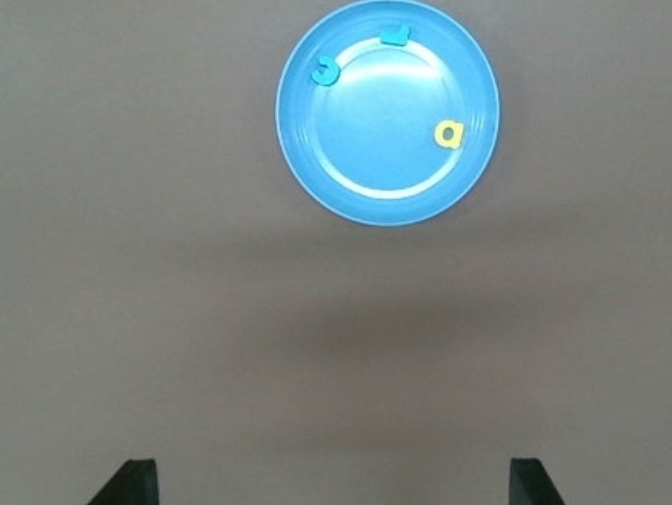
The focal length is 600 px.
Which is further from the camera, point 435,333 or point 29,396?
point 29,396

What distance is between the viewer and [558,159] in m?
0.540

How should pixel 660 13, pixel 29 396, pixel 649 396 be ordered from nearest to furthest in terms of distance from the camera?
pixel 660 13, pixel 649 396, pixel 29 396

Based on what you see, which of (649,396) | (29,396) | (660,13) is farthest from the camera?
(29,396)

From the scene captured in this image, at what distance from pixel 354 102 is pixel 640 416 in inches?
16.85

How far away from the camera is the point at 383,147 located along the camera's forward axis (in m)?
0.550

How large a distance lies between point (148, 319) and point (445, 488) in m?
0.359

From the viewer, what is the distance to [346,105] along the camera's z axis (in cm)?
54.5

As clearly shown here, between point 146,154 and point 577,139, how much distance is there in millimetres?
405

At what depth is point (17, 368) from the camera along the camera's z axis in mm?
647

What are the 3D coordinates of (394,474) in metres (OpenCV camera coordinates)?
(0.063, 0.237, 0.635)

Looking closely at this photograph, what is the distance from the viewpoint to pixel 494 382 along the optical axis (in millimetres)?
599

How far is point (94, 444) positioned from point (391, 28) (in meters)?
0.528

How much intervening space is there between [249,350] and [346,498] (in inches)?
7.72

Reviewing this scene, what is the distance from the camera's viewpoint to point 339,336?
1.978 feet

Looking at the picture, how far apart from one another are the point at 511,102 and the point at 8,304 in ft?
1.769

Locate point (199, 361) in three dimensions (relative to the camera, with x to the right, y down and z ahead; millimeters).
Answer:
(-140, 112, 625)

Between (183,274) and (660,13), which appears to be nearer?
(660,13)

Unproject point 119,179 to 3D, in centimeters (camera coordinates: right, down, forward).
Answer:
(-20.8, -7.1, 58.7)

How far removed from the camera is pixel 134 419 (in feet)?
2.127

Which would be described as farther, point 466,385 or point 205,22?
point 466,385

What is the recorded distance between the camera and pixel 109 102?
0.569 meters

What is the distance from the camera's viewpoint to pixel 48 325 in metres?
0.632
